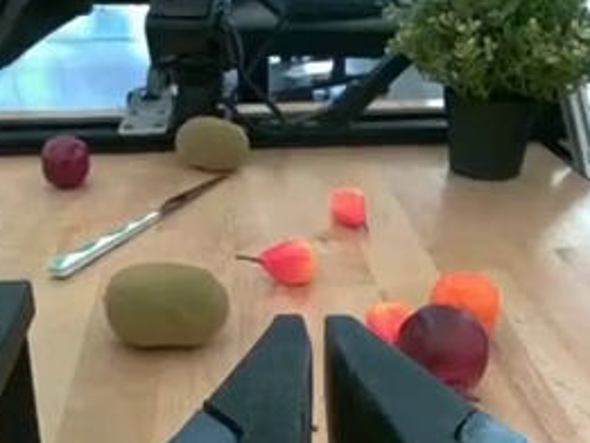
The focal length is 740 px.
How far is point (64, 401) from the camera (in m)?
0.38
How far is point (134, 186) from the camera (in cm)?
66.5
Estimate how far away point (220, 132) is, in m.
0.68
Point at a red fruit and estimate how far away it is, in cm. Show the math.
Pixel: (441, 333)
Endpoints: (413, 314), (484, 370)
Size in pixels = √((484 − 413)² + (370 − 314)²) = 90 px
Real size ≈ 4.3 cm
Depth = focal length × real size / size in pixels = 740 × 4.3 / 90 = 35.4 cm
